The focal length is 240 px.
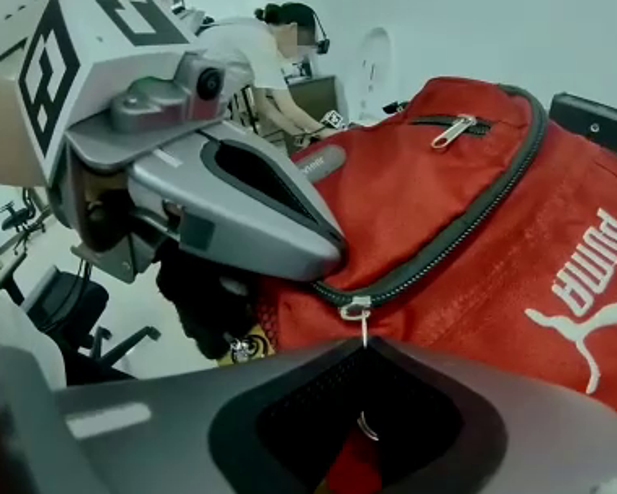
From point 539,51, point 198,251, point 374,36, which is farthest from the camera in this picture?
point 374,36

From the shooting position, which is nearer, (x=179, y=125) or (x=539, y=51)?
(x=179, y=125)

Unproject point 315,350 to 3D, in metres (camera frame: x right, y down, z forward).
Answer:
(0.002, 0.043, 0.100)

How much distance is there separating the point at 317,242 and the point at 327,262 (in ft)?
0.04

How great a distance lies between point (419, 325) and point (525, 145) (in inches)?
5.06

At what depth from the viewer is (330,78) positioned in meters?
1.51

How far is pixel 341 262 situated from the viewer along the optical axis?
130 millimetres

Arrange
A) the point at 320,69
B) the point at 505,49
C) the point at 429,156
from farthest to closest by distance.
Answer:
the point at 320,69 > the point at 505,49 > the point at 429,156

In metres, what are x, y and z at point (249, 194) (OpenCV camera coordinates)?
(-0.029, -0.025, 0.118)

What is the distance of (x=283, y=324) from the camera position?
14.1 cm

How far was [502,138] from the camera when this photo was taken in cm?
11.9

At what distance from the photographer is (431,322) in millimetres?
103

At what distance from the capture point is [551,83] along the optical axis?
1.283ft

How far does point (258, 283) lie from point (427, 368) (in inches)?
4.47

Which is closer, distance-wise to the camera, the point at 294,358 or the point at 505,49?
the point at 294,358

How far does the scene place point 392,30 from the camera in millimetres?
824

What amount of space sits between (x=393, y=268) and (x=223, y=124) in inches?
5.15

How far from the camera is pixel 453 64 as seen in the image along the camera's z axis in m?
0.66

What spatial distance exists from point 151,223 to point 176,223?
0.01 m

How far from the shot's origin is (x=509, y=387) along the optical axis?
0.179 feet

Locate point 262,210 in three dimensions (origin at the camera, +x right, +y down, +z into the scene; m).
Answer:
(-0.022, -0.017, 0.116)

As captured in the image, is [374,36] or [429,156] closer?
[429,156]

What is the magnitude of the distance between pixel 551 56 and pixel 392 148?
77.5 cm
